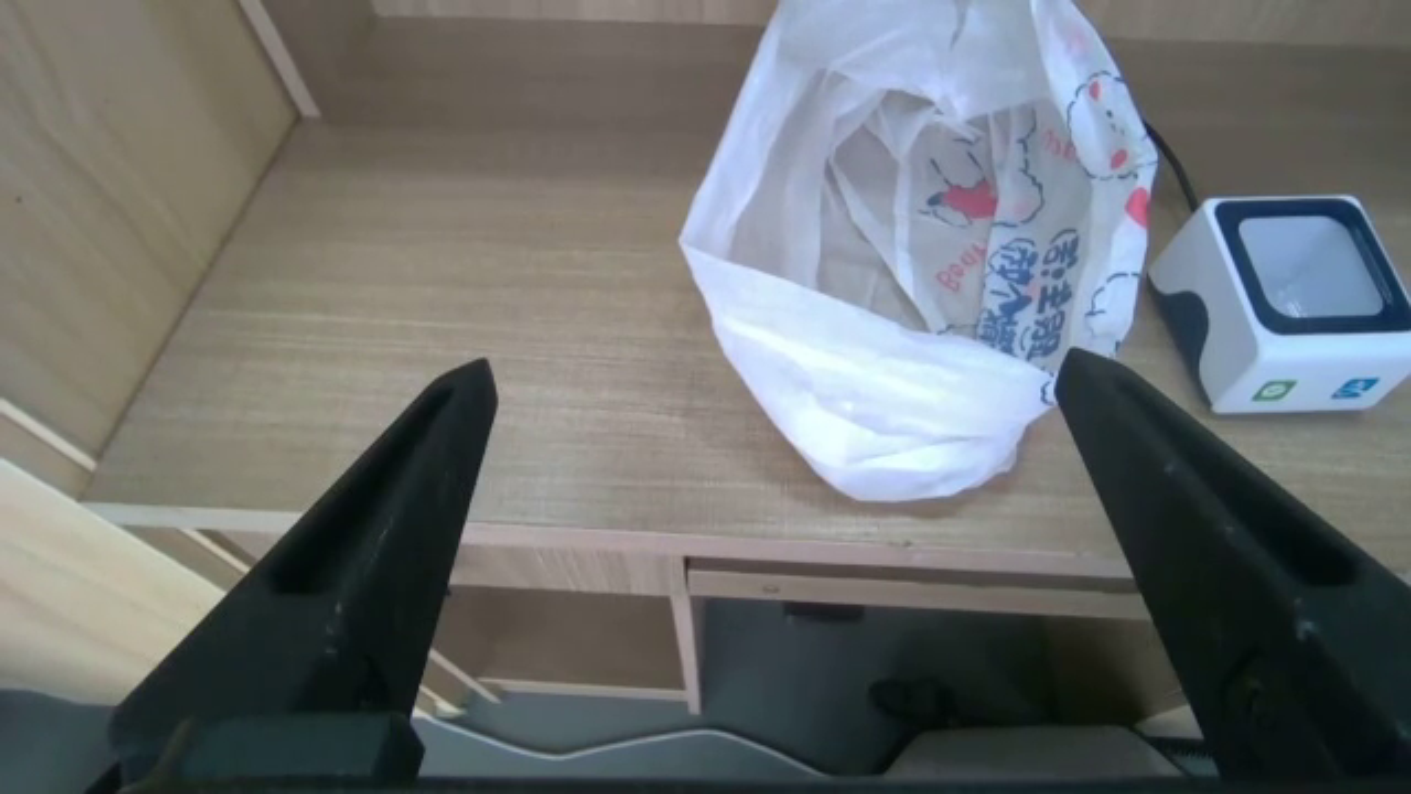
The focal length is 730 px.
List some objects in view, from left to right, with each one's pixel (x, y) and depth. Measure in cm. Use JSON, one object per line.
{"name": "white plastic bag", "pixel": [907, 215], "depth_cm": 49.3}
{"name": "white payment scanner box", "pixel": [1286, 303], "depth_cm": 38.9}

